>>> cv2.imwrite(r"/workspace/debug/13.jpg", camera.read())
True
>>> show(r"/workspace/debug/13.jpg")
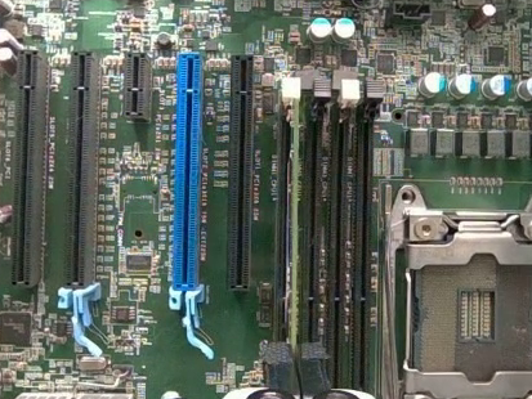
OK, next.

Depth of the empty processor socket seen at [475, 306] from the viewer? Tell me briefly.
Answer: The depth is 20.7 cm.
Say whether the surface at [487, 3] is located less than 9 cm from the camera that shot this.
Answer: No
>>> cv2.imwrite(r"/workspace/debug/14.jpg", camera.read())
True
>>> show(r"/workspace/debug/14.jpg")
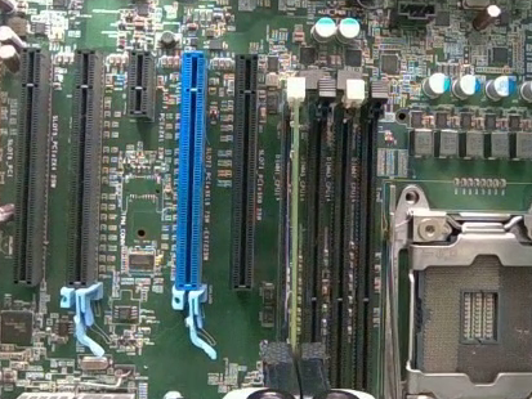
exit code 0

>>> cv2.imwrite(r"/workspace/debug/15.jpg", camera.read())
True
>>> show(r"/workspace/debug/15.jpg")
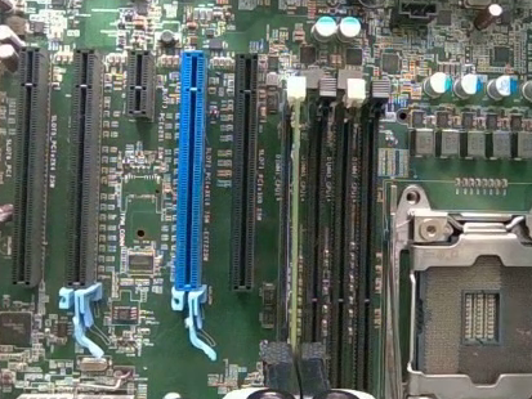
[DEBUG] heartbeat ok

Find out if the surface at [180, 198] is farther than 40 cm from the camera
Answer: No
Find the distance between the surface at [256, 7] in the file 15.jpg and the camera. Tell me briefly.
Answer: 20.1 cm, roughly.
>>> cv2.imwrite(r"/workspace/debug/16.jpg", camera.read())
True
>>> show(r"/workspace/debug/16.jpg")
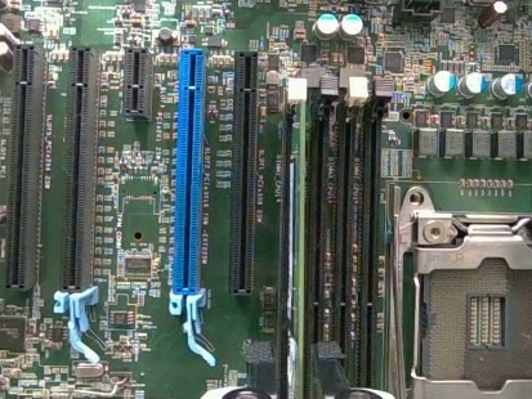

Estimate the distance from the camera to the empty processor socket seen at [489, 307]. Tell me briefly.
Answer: Looks like 20.1 cm.
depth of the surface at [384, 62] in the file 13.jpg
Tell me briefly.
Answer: I'd say 20.5 cm.
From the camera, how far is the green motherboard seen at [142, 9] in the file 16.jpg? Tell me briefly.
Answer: Roughly 19.5 cm.
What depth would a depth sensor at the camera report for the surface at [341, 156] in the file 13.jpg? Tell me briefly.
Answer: 20.3 cm.
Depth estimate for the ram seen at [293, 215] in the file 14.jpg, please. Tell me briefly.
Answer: 20.0 cm or so.
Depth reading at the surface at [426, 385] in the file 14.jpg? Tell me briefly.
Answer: Somewhere near 20.4 cm.
